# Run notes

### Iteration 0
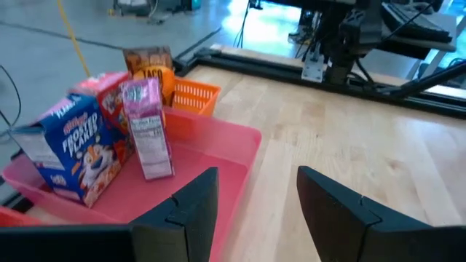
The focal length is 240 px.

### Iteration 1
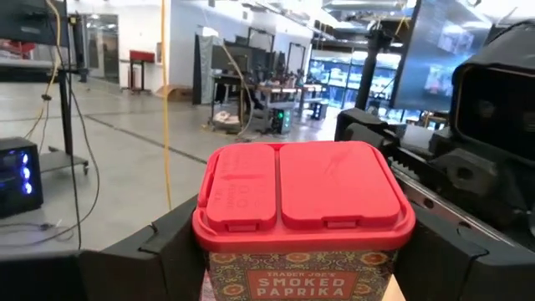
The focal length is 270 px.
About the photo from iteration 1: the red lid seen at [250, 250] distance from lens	7.6 cm
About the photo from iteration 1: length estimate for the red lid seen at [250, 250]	6.3 cm
